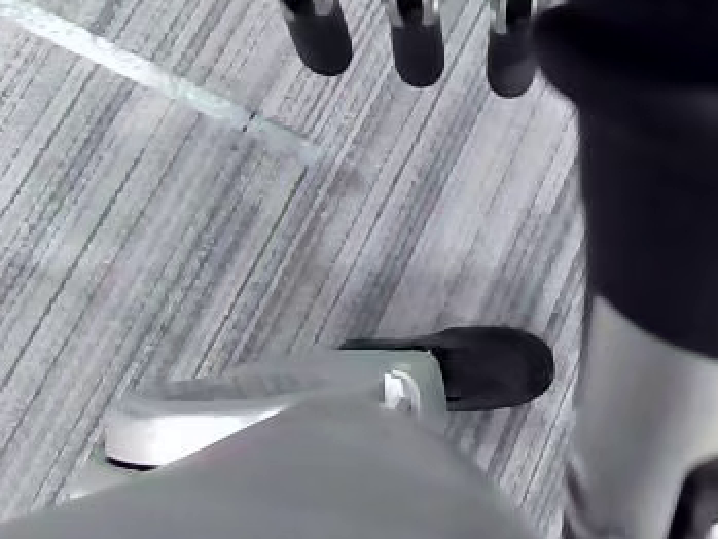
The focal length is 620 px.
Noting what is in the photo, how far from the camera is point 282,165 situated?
0.53m

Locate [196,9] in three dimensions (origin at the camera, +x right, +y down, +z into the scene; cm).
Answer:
(-13.3, -21.9, 54.0)

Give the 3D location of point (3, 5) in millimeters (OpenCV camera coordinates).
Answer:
(-278, -214, 549)

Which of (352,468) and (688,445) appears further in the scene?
(352,468)

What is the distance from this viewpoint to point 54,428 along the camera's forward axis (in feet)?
1.76

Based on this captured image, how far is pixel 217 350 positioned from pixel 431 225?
0.19m

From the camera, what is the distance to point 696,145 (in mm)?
41

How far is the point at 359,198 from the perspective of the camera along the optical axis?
52.7 cm

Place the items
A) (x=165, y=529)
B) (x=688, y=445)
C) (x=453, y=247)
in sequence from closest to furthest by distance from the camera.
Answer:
(x=688, y=445) → (x=165, y=529) → (x=453, y=247)

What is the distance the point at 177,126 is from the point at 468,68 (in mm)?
244

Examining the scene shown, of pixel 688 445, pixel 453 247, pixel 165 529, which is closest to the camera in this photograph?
pixel 688 445

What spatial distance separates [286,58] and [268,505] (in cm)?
47.7

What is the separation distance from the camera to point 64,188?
0.54 metres

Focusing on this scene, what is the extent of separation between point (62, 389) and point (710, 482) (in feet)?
1.76

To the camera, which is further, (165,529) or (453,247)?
(453,247)

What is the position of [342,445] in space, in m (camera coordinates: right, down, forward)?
(-0.002, 0.034, 0.131)

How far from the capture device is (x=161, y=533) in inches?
4.23

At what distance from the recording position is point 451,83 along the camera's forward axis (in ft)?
1.73

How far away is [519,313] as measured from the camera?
0.52m

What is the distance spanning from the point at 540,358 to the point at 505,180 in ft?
0.51

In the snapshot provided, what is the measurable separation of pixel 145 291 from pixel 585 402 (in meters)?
0.50

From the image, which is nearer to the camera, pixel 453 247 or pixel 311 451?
pixel 311 451

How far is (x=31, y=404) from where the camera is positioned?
0.54 m
